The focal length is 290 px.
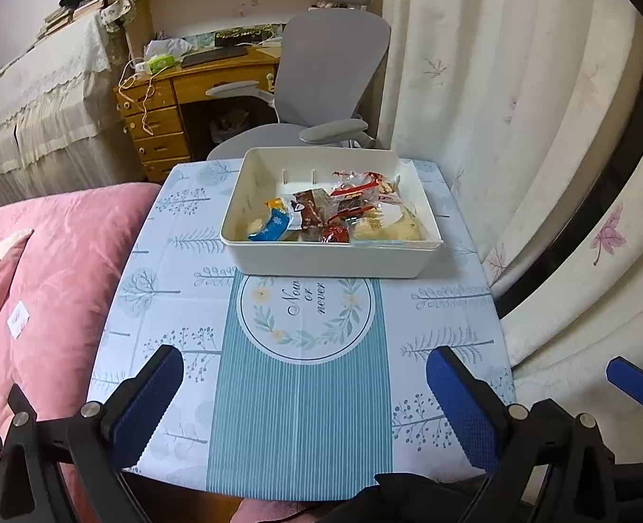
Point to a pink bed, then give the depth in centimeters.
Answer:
(53, 276), 55.8 centimeters

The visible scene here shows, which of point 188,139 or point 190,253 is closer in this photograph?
point 190,253

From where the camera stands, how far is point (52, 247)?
61.8cm

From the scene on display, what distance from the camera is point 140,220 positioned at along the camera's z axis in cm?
72.2

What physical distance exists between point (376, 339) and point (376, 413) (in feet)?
0.341

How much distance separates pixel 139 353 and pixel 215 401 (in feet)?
0.469

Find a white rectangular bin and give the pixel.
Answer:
(327, 262)

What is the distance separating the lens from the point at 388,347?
386 millimetres

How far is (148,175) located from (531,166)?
1729mm

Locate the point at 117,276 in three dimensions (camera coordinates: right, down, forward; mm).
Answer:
(-530, 37, 625)

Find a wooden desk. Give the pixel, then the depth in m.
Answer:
(190, 87), 1.048 m

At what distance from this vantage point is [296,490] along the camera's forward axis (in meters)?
0.267

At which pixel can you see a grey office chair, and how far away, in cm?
[327,82], 84.7 cm

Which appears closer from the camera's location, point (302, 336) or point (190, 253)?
point (302, 336)

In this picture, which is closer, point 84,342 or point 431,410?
point 431,410

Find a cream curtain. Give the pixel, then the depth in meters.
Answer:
[517,134], 0.310 meters

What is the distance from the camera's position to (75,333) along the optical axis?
48.3 cm

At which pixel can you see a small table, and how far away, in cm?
[304,400], 33.9 cm

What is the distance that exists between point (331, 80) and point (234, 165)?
0.492 m

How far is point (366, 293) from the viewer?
43.6 centimetres

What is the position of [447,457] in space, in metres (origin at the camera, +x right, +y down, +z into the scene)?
(0.169, 0.252, 0.290)

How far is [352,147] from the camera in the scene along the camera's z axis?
0.908 meters

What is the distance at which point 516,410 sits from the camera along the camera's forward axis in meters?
0.064
